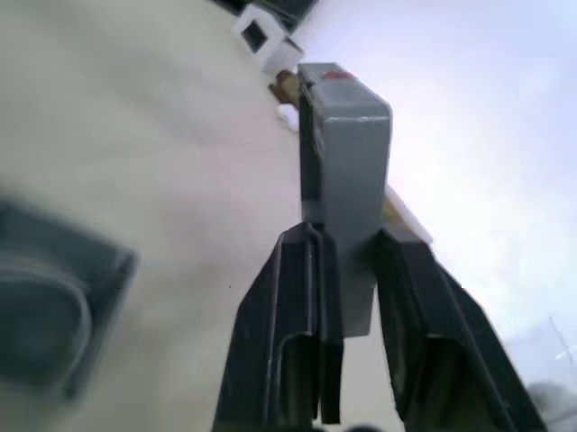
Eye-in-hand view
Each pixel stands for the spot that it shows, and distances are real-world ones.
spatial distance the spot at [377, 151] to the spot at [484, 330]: 4.1 cm
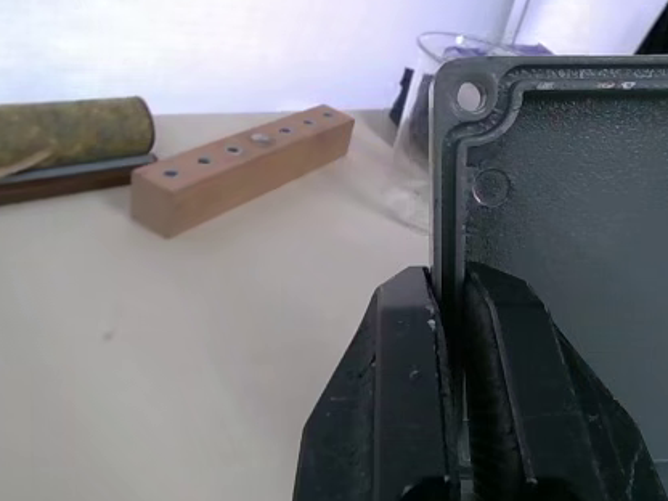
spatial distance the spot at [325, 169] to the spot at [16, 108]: 23.0 cm
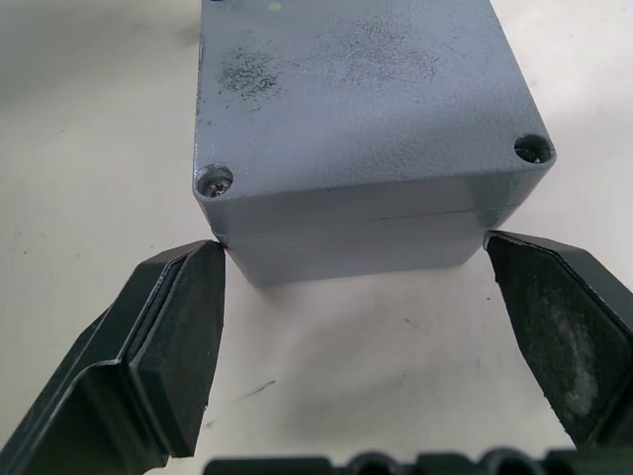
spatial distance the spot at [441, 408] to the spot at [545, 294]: 4.7 cm
